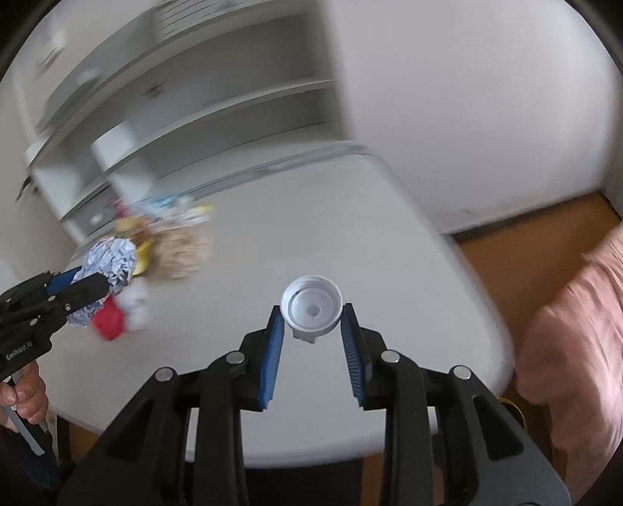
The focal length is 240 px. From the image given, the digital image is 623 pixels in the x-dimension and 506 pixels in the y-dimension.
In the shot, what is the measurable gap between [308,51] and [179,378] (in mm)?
567

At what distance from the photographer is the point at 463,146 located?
25.35 inches

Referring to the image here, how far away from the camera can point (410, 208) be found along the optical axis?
25.7cm

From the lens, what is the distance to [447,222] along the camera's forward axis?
0.904 meters

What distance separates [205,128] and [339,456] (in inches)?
23.93

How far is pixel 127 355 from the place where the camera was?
19.2 cm

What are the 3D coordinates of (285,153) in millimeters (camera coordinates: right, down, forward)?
(-52, -189, 415)

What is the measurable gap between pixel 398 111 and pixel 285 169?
0.427m

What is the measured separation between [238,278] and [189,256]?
6.4cm

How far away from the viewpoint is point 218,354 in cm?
18.3

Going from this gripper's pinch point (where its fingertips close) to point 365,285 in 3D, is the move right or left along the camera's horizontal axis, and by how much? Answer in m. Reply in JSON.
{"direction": "right", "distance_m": 0.044}

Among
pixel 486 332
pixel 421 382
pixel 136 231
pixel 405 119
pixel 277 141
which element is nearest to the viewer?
pixel 421 382

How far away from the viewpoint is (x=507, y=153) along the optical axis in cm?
66.9

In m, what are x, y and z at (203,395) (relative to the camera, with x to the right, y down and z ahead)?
(-0.033, 0.043, 0.058)

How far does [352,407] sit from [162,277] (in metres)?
0.264

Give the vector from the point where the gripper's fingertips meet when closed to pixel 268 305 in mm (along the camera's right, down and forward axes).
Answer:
(-42, 9, 80)

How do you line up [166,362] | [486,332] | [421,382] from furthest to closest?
[166,362]
[486,332]
[421,382]

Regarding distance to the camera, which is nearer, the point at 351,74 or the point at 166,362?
the point at 166,362

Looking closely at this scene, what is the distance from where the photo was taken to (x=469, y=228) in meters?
0.933

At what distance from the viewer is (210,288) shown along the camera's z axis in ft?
0.767

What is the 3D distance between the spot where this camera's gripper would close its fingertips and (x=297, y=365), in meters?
0.063

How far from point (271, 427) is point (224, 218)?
0.861 feet

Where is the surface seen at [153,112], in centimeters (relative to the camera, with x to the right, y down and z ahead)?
(-37.3, -33.2, 38.5)

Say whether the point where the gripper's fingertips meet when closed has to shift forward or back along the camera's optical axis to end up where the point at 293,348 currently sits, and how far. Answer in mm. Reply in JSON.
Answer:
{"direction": "forward", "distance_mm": 49}

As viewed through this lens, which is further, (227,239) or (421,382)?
(227,239)

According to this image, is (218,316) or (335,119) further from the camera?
(335,119)

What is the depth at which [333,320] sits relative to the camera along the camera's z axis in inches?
4.29
